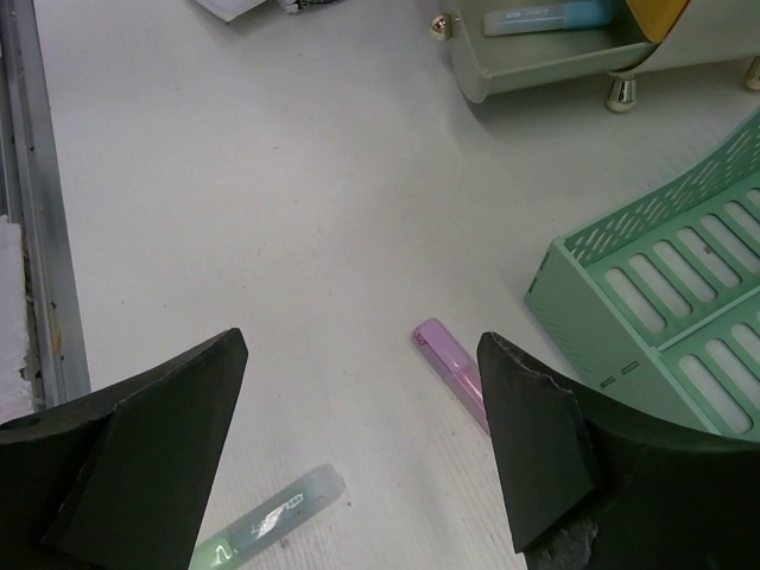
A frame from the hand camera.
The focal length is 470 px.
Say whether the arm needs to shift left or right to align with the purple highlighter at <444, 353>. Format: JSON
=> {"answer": "right"}
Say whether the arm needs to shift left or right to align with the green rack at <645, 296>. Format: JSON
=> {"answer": "right"}
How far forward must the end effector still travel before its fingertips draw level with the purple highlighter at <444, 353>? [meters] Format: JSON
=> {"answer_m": 0.092}
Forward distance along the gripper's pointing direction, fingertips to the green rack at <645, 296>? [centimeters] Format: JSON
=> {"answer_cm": 13.4}
